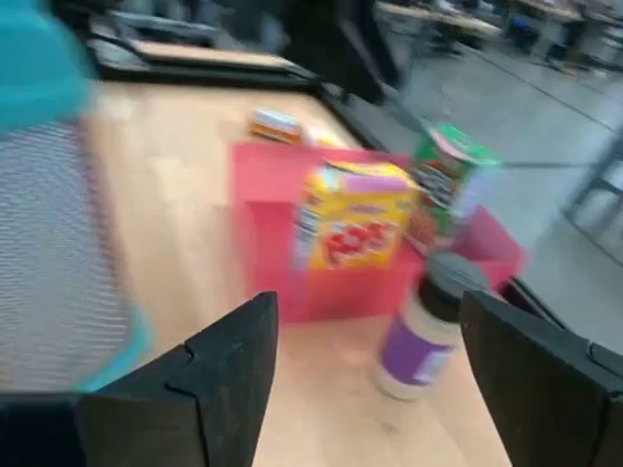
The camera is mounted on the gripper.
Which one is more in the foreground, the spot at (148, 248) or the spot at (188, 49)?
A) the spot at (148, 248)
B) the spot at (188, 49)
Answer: A
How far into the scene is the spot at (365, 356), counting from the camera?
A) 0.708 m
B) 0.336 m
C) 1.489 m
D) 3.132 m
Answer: B
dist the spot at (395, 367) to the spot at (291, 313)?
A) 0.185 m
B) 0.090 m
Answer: B
